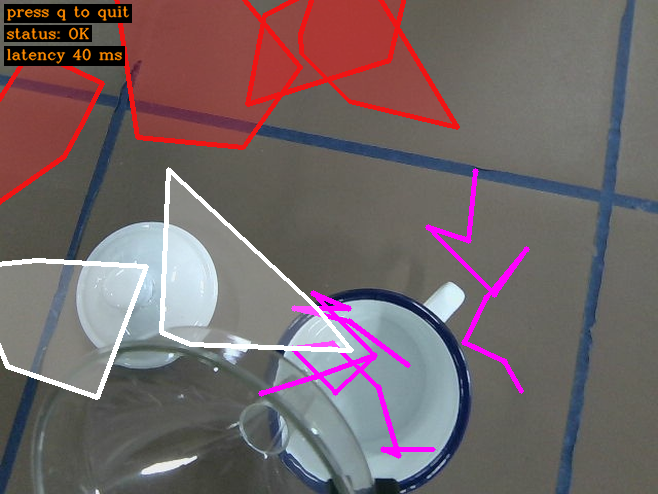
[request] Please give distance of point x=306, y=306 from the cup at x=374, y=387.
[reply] 9.0 centimetres.
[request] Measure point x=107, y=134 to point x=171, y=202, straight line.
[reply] 8.2 centimetres.
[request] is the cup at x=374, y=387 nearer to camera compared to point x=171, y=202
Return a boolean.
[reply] True
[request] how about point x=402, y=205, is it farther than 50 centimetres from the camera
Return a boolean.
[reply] False
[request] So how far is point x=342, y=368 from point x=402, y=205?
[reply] 13.9 centimetres.
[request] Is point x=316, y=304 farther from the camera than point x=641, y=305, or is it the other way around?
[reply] Point x=641, y=305.
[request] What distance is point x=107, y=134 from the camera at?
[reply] 39.6 centimetres.
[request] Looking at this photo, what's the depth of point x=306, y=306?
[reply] 36.3 centimetres.
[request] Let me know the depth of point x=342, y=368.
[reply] 30.1 centimetres.
